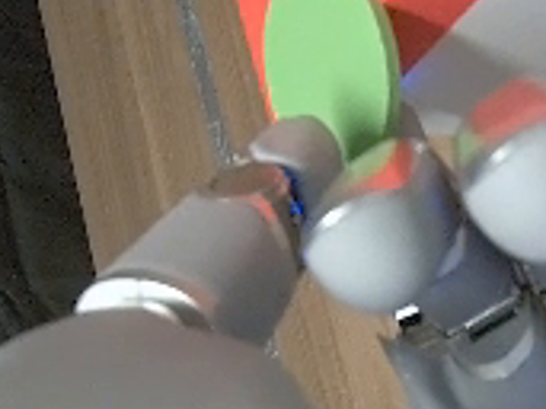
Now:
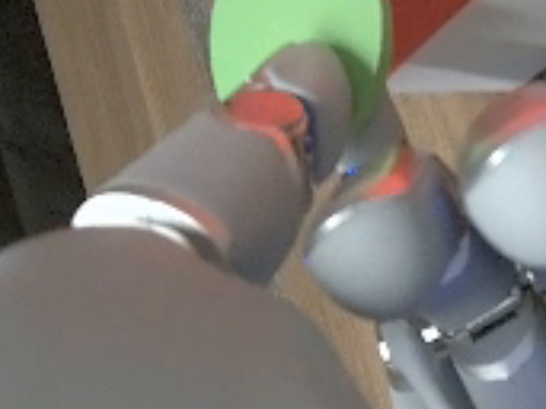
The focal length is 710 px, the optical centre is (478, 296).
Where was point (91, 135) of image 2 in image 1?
[93, 168]
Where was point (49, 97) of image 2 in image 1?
[56, 134]
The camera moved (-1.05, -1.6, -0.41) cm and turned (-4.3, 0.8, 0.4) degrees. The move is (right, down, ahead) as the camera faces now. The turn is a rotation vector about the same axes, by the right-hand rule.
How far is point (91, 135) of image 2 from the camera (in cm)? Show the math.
In image 1: (93, 168)
Lens distortion: small, but non-square pixels can throw off triangulation
Estimated depth ≈ 54.9 cm
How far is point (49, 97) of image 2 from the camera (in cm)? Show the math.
In image 1: (56, 134)
Lens distortion: small, but non-square pixels can throw off triangulation
Estimated depth ≈ 58.9 cm
